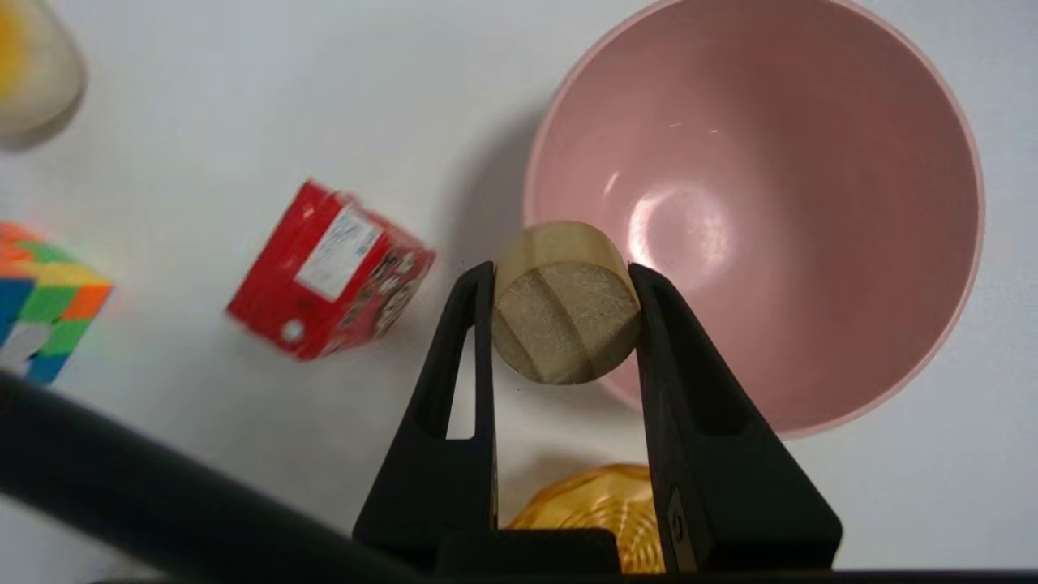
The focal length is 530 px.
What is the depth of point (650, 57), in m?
0.19
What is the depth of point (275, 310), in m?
0.16
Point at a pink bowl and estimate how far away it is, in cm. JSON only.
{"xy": [933, 340], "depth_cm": 16.8}
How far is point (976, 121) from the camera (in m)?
0.24
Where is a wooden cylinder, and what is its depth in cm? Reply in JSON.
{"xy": [564, 312], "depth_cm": 11.1}
